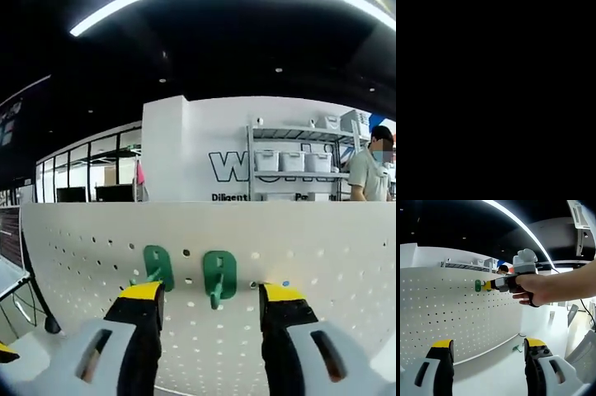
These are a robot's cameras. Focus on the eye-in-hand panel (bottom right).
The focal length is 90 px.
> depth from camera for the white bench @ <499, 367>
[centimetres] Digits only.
26.5
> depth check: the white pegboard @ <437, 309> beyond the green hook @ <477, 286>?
No.
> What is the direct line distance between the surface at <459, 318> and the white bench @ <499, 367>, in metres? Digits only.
0.254
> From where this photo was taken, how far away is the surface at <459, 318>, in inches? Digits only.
10.5
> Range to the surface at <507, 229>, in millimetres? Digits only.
2035
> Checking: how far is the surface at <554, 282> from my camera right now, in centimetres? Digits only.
14.8
